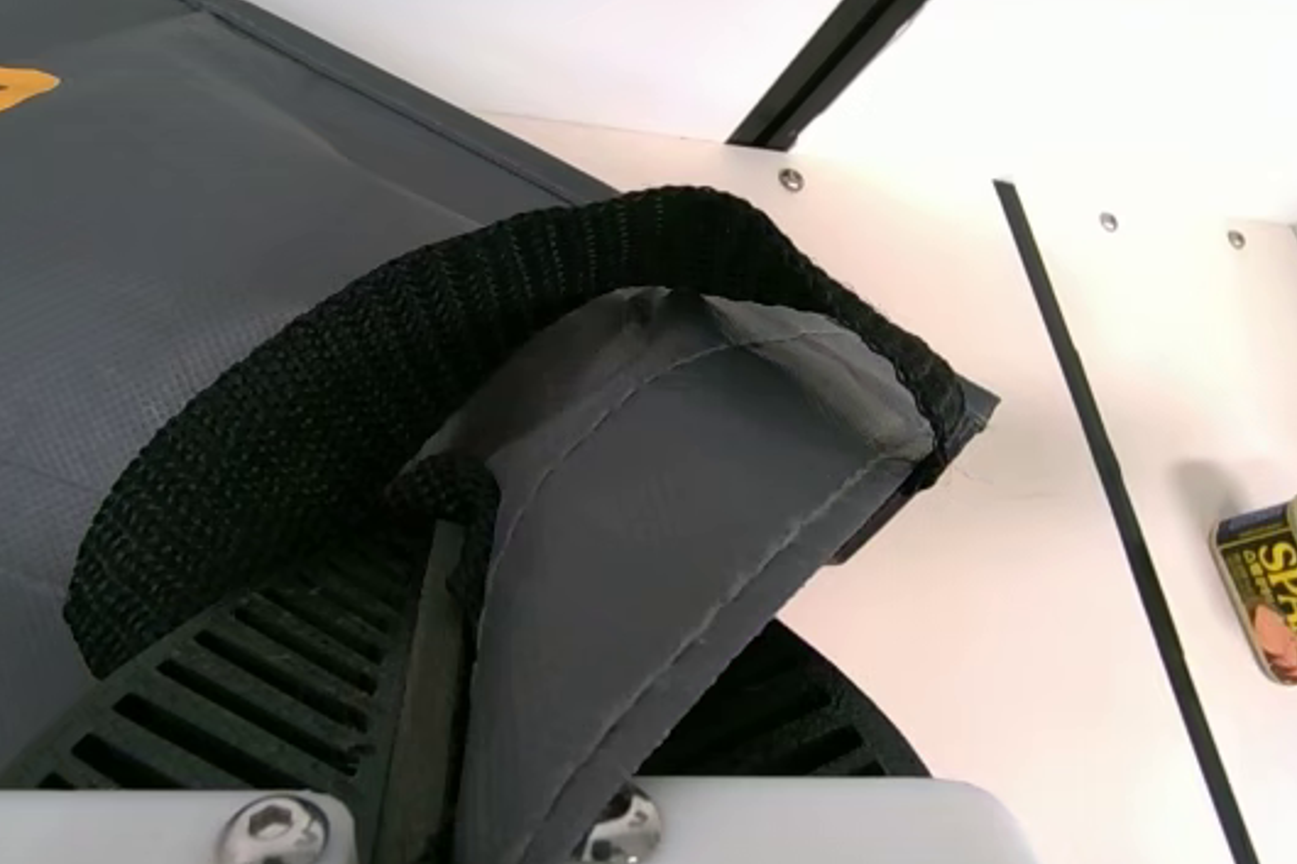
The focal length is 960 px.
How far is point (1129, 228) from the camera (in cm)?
59.7
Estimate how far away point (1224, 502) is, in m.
0.54
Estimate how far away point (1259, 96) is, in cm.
53.3
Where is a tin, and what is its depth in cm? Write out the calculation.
Position in the image: (1278, 593)
Opposite edges: (1278, 505), (1278, 681)
Span in pixels = 681 - 505 = 176 px
Actual span: about 9.2 cm
Distance from the camera = focal length * actual span / span in pixels = 960 * 9.2 / 176 = 50.2 cm
